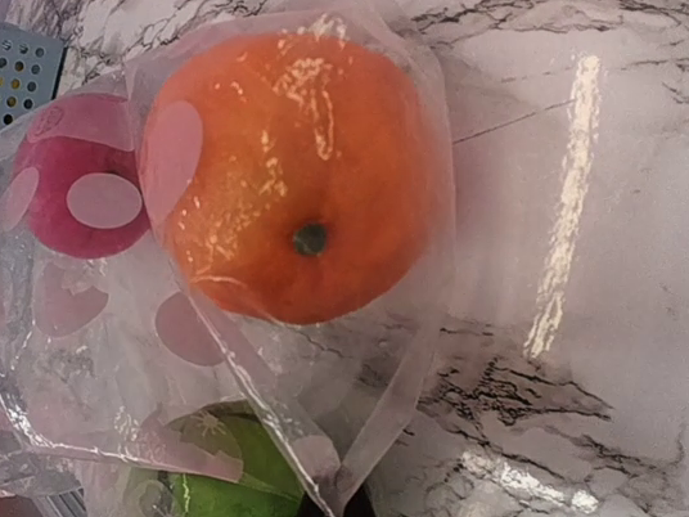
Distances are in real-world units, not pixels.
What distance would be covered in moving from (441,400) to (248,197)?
8.8 cm

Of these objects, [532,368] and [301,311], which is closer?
[301,311]

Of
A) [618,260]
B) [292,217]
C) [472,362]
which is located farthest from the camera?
[472,362]

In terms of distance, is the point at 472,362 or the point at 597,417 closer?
the point at 597,417

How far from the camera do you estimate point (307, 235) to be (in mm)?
84

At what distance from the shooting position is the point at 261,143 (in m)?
0.078

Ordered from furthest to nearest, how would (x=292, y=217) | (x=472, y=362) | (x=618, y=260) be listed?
(x=472, y=362), (x=618, y=260), (x=292, y=217)

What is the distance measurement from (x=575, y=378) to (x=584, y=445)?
2.0 centimetres

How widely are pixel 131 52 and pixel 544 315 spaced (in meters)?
0.262

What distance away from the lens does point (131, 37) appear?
0.763ft

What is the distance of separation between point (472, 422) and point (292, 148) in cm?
9.6

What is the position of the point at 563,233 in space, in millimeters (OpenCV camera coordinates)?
(60, -7, 111)

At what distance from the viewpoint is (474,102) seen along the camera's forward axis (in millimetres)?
124

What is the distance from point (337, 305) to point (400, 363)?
46mm

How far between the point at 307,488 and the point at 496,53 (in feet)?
0.416

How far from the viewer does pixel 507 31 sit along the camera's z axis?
4.60 inches

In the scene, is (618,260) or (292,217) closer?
(292,217)

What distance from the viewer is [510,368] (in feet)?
0.388

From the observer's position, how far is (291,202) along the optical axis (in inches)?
3.16

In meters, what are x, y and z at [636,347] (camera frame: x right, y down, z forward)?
(0.078, 0.023, 0.099)

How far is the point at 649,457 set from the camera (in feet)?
0.309

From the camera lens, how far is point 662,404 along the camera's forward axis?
0.094 m

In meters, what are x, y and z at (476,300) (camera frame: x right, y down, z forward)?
(0.038, 0.012, 0.125)
